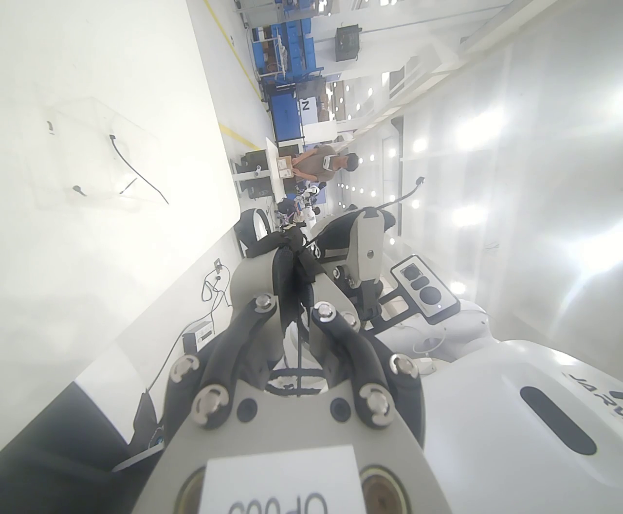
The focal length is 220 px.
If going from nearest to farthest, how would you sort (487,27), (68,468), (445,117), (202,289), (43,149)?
(43,149), (68,468), (202,289), (487,27), (445,117)

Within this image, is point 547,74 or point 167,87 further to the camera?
point 547,74

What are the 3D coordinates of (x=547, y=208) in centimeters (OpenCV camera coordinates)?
(348.8, -65.8, 305.0)

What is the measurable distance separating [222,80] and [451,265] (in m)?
5.13

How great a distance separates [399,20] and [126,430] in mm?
6232

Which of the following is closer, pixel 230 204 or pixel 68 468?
pixel 68 468

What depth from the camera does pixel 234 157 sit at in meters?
2.82

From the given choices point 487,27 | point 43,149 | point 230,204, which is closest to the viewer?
point 43,149

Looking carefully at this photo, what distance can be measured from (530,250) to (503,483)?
4493 mm

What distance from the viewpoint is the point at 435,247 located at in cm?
481.6

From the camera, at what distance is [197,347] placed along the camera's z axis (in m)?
1.35

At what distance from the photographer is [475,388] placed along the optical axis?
0.30 m

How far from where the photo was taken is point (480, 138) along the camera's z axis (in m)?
3.75

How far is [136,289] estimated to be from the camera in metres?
0.27

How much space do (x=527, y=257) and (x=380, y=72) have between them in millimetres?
4487

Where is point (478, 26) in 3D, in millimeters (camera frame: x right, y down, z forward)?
(3116, -4000, 3785)

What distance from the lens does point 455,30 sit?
3920mm

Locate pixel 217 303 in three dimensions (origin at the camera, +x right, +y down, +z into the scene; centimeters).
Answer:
(-68.9, 40.5, 182.4)

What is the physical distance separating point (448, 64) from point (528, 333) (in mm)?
4775

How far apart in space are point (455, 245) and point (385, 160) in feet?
10.06

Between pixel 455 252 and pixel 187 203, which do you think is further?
pixel 455 252

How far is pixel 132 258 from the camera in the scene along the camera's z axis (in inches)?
10.81

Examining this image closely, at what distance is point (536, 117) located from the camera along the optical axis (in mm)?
3052
